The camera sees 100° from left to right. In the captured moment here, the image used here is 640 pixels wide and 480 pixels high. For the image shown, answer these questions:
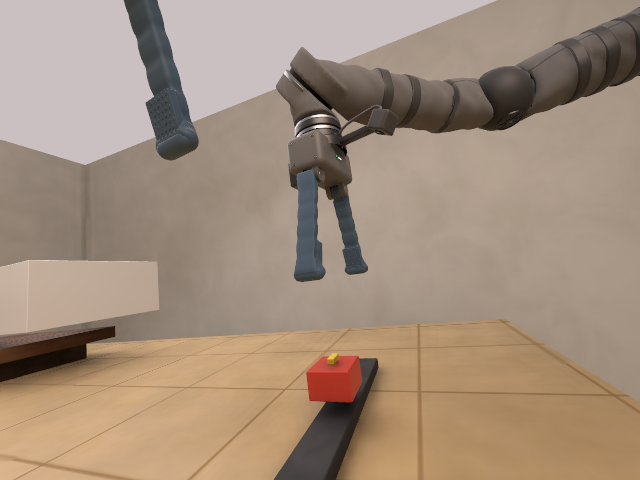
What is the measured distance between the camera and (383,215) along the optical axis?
1947 mm

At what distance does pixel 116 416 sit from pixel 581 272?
2.14 meters

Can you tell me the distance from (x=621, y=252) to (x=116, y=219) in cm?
419.3

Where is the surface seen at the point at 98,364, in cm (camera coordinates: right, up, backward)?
(-70.5, -39.6, -84.9)

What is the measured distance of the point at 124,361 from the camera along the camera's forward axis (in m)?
0.84

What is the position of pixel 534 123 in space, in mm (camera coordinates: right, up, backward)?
(1346, 731, -1675)

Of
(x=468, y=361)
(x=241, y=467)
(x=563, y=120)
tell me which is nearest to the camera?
(x=241, y=467)

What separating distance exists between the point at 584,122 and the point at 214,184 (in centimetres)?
273.5

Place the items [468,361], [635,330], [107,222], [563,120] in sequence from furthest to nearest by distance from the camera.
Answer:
[107,222] → [563,120] → [635,330] → [468,361]

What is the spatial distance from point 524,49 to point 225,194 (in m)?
2.45

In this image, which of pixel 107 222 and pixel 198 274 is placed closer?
pixel 198 274

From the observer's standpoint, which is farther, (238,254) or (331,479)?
(238,254)

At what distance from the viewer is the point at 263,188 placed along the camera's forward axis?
7.620 ft

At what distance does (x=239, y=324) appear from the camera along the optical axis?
2.29 metres

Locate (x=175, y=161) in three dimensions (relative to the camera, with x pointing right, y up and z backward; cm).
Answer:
(-146.9, 79.8, -271.4)

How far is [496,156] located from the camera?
1.73 metres

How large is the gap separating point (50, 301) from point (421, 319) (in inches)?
71.36

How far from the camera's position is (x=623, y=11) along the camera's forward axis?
61.85 inches

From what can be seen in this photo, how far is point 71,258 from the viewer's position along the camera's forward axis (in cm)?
294.3

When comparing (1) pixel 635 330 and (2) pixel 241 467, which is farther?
(1) pixel 635 330

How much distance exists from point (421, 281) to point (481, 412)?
1584 millimetres

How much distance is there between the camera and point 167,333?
100.44 inches

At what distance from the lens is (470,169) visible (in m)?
1.78
